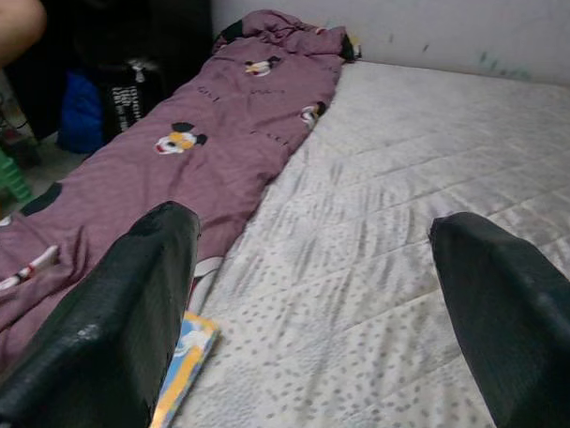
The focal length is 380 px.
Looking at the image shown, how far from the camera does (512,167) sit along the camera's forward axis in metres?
0.830

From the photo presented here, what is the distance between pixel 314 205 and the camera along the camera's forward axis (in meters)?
0.719

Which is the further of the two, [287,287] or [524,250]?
[287,287]

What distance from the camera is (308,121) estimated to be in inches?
37.15

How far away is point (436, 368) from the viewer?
1.553 feet

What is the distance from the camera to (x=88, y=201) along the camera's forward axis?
689mm

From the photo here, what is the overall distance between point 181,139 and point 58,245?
381mm

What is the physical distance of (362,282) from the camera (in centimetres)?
57.6

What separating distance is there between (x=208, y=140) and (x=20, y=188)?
2.892ft

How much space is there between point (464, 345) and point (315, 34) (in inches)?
54.55

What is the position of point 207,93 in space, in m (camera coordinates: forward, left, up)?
(1.045, 0.213, 0.332)

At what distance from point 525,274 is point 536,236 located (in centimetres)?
71.1

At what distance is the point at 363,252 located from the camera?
0.626 m

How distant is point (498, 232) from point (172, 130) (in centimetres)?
90.9

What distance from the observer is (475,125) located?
0.983 metres

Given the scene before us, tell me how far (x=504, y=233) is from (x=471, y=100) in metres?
1.190

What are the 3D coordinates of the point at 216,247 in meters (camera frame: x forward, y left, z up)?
(0.594, 0.107, -0.051)

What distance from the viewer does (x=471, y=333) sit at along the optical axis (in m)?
0.084

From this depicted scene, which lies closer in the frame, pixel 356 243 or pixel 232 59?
pixel 356 243

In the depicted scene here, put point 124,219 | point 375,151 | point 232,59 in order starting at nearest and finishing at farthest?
point 124,219 → point 375,151 → point 232,59

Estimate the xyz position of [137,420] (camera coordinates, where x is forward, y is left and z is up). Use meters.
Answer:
(0.069, 0.026, -0.037)

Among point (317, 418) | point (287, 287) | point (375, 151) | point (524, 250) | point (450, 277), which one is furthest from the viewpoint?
point (375, 151)

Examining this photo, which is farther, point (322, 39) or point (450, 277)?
point (322, 39)
